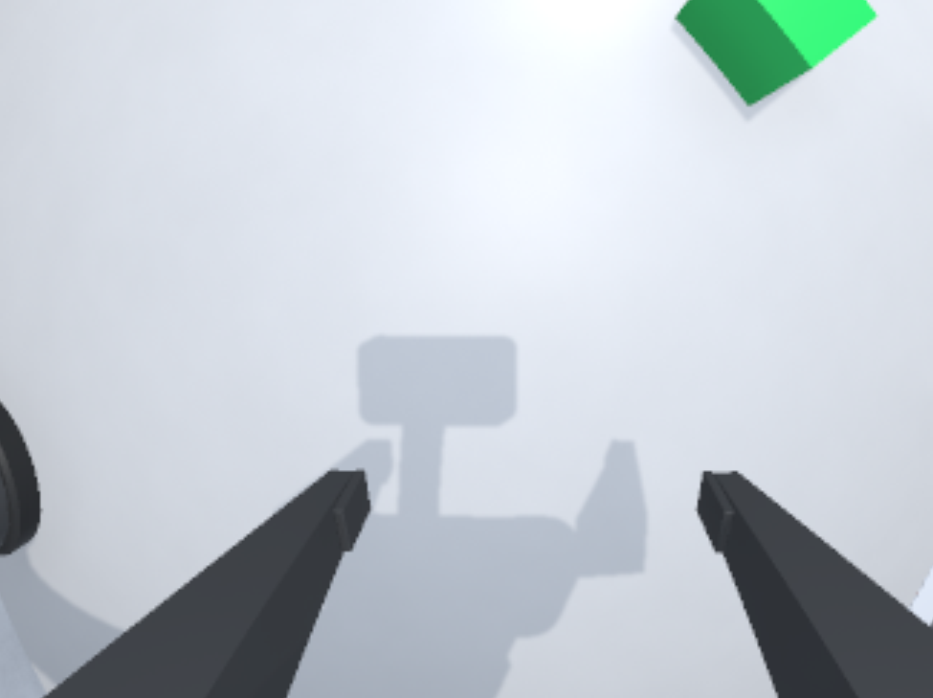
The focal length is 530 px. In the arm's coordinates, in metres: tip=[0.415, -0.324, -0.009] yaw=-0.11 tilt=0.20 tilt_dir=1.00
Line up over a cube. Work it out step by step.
Cube: at (773, 10)
Where the gripper would land: (516, 418)
Gap right in the picture: about 0.080 m
Gap up in the picture: about 0.141 m
Picture right, in the arm's axes = (cos(yaw), sin(yaw)) = (cos(-0.11), sin(-0.11)) = (0.994, -0.110)
Picture up, in the arm's axes = (-sin(yaw), cos(yaw)) = (0.110, 0.994)
Move = gap right * picture right + gap up * picture up = 0.080 * (0.994, -0.110) + 0.141 * (0.110, 0.994) = (0.095, 0.131) m
Target = tip + move = (0.415, -0.324) + (0.095, 0.131) = (0.510, -0.193) m
Length of the move = sqrt(0.095^2 + 0.131^2) = 0.162 m
Lined up before moving (within 0.02 m)? 0.162 >= 0.02, so no
